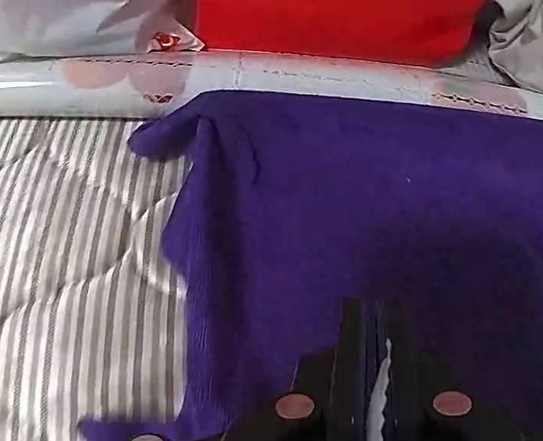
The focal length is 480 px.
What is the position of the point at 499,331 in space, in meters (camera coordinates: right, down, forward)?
(0.128, 0.066, 0.244)

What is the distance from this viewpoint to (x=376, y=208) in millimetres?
285

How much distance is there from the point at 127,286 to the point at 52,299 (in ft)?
0.143

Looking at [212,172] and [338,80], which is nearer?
[212,172]

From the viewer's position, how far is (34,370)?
0.212 m

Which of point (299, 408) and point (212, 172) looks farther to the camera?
point (212, 172)

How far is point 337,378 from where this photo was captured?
89mm

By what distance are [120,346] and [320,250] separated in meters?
0.121

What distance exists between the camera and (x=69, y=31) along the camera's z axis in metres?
0.267

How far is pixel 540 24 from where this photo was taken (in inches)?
13.12

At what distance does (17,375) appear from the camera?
0.209m

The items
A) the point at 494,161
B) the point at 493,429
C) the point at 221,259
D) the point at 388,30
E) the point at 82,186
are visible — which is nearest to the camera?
the point at 493,429

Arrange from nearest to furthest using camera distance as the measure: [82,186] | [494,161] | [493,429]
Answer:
[493,429] < [82,186] < [494,161]

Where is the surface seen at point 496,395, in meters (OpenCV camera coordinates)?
(0.115, 0.096, 0.220)

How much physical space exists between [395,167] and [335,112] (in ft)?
0.177

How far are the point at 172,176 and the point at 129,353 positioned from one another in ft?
0.363

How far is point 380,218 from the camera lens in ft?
0.923

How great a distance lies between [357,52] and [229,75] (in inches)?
5.03

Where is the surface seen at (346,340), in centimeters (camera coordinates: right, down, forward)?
(1.6, 2.6, 10.1)

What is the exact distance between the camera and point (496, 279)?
0.264 m

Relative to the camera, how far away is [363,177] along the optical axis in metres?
0.296

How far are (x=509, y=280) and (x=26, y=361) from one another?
0.918 ft
